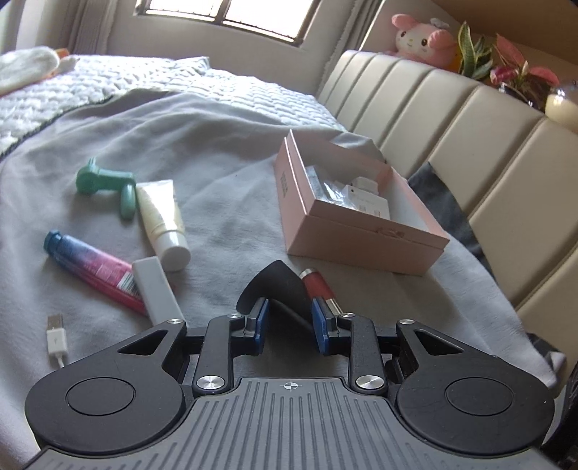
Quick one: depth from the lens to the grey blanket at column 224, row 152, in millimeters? roughly 388 millimetres
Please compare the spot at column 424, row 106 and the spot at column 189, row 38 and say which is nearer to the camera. the spot at column 424, row 106
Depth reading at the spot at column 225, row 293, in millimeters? roughly 210 millimetres
